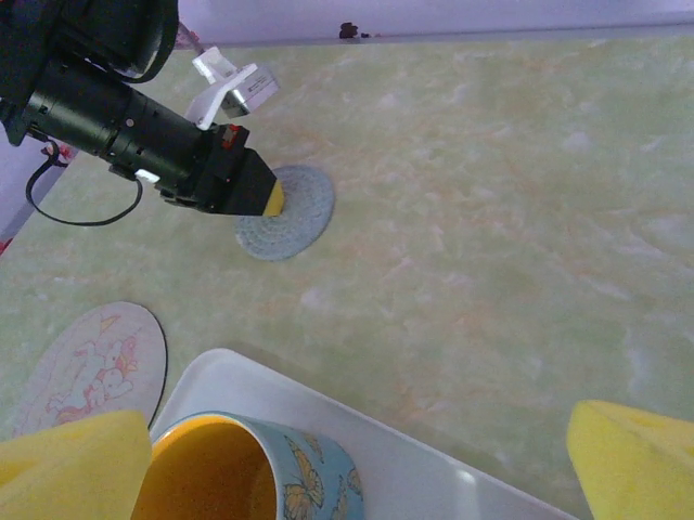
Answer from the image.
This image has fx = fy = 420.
Operator: To get farther from the butterfly cup, which way should the gripper slide sideways in the camera's view, left or right?
Robot: Right.
Operator: Panning which way, right or left, would bring the butterfly cup through the centre of the view before it exits?
Robot: Left.
